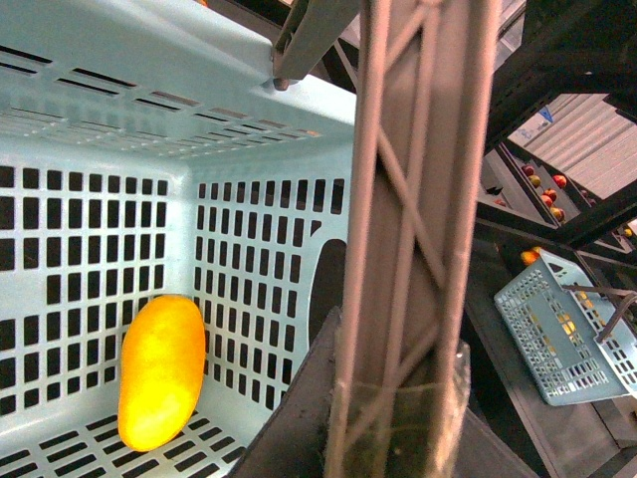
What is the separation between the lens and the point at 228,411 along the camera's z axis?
32.3 centimetres

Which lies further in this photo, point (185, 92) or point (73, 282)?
point (73, 282)

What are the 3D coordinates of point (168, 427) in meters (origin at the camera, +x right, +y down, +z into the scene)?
(-0.108, 0.132, 0.283)

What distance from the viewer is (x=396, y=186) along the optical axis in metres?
0.063

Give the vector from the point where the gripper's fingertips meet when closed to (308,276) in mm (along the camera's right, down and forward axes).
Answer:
(-18, 4, 175)

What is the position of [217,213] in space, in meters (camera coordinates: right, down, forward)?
(-0.083, -0.025, 0.327)

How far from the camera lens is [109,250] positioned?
1.000ft

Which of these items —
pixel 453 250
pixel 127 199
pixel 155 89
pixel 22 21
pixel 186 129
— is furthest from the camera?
pixel 127 199

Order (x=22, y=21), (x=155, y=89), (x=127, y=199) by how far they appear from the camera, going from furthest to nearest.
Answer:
(x=127, y=199) → (x=155, y=89) → (x=22, y=21)

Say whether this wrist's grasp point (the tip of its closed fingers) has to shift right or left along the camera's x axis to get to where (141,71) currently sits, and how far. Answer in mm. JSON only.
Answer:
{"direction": "left", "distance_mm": 71}

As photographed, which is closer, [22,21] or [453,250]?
[453,250]

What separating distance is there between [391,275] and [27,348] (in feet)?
0.995

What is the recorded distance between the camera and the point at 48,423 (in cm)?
28.4

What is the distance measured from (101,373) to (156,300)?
0.228 ft

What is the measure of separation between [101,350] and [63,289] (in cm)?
5.7

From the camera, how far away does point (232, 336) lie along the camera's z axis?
32.4cm

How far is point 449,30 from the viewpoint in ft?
0.202

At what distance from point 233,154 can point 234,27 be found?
0.162m

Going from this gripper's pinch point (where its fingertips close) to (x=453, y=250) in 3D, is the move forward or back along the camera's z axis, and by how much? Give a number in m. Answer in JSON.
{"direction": "back", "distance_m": 0.039}

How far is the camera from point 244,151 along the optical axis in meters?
0.280

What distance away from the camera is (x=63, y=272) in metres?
0.282

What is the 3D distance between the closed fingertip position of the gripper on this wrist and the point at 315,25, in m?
0.082

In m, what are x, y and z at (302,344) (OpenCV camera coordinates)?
(-0.012, 0.070, 0.280)

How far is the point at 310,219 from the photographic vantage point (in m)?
0.271

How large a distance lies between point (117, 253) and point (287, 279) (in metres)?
0.137

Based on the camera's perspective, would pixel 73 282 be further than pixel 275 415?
Yes
